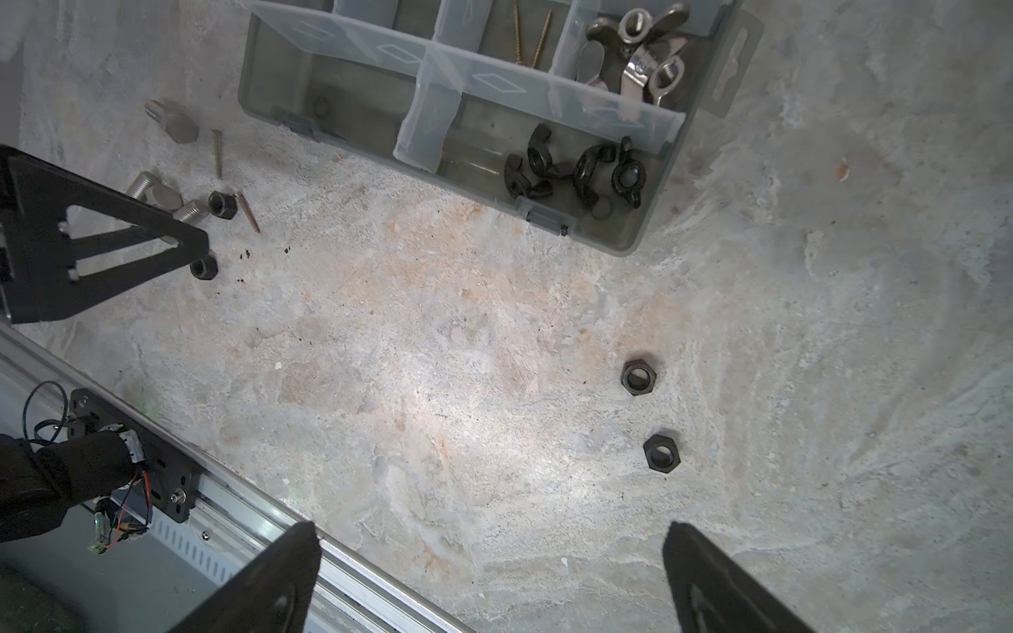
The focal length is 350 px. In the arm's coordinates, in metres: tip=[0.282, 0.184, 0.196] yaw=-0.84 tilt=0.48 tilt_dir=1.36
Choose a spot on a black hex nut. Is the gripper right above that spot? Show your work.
Black hex nut: pixel (659, 447)
Where the gripper would land: (556, 390)
Gap right in the image: about 0.072 m
Gap up in the image: about -0.031 m
Image right, in the arm's axes = (cos(yaw), sin(yaw)) = (cos(-0.84), sin(-0.84)) = (0.667, -0.745)
Image up, in the arm's axes = (-sin(yaw), cos(yaw)) = (0.745, 0.667)
Move = gap right * image right + gap up * image up = 0.072 * (0.667, -0.745) + (-0.031) * (0.745, 0.667) = (0.025, -0.074) m
Goal = tip + move = (0.282, 0.184) + (0.025, -0.074) = (0.307, 0.110) m
Length of the move = sqrt(0.025^2 + (-0.074)^2) = 0.078 m
Lined up (within 0.02 m)? 0.078 >= 0.02, so no
